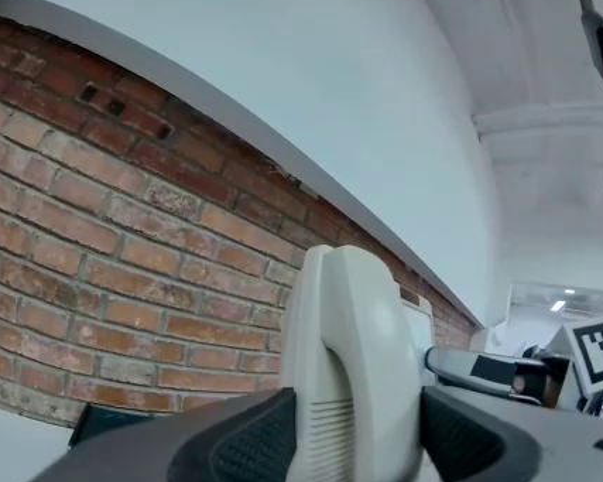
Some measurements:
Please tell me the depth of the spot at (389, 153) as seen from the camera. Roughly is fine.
The depth is 24 inches.
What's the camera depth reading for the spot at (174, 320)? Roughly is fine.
Depth: 16 inches.
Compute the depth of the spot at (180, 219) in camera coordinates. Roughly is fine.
It's 17 inches away.
